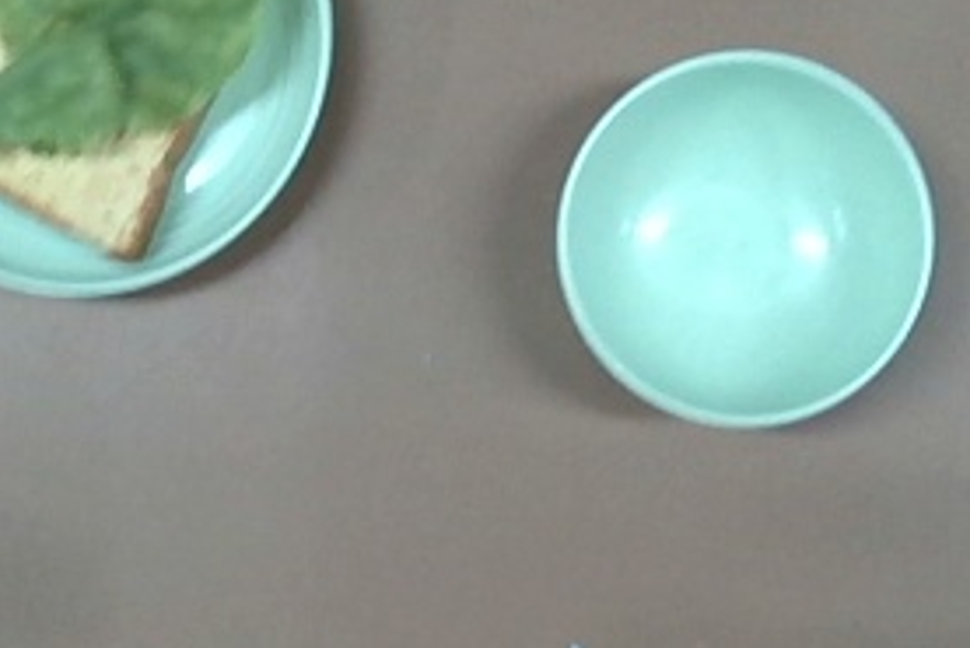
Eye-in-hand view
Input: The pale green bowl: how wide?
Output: 5.4 inches.
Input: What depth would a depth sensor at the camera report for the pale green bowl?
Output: 21.0 inches.
